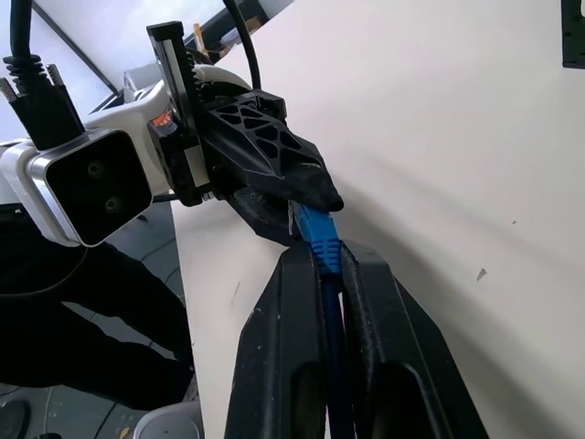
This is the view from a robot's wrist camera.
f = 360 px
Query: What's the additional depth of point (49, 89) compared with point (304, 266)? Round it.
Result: approximately 7 cm
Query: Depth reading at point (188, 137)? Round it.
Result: approximately 16 cm
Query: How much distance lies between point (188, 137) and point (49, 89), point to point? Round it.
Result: approximately 6 cm
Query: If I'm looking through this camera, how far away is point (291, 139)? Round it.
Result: approximately 12 cm
